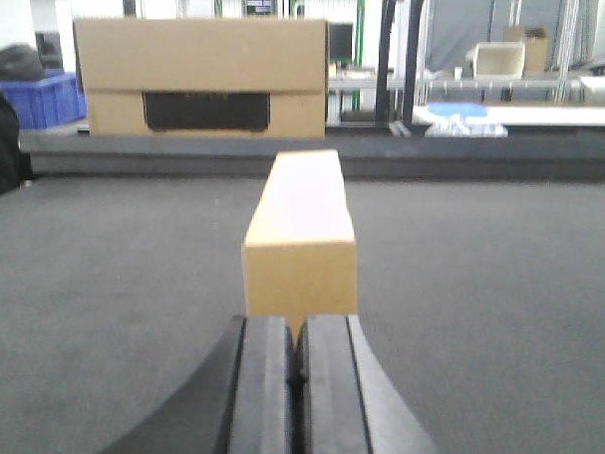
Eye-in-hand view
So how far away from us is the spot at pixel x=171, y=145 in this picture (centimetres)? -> 94.5 centimetres
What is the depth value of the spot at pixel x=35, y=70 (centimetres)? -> 165.0 centimetres
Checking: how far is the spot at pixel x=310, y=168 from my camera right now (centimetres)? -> 37.9 centimetres
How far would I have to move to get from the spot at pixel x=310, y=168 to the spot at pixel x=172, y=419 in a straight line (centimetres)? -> 31.0 centimetres
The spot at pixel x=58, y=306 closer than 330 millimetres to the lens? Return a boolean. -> false
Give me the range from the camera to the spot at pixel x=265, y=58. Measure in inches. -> 36.2 inches
